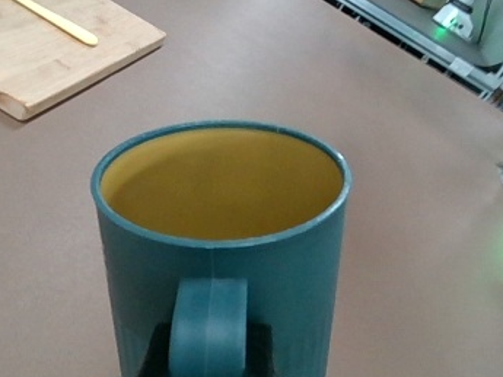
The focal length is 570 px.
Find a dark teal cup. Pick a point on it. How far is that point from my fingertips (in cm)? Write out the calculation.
Where the fingertips would meet: at (211, 356), depth ≈ 16.4 cm
Dark teal cup: at (220, 213), depth ≈ 21.1 cm
Ahead = object depth - fingertip depth = 21.1 - 16.4 = 4.7 cm
Right of the fingertips ≈ 0.1 cm
Down from the fingertips ≈ -3.6 cm
Straight-line distance = √(ahead² + right² + down²) = √(4.7² + 0.1² + (-3.6)²) = 5.9 cm
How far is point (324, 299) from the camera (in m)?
0.163
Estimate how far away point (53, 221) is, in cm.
40.1
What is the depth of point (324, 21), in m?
1.489
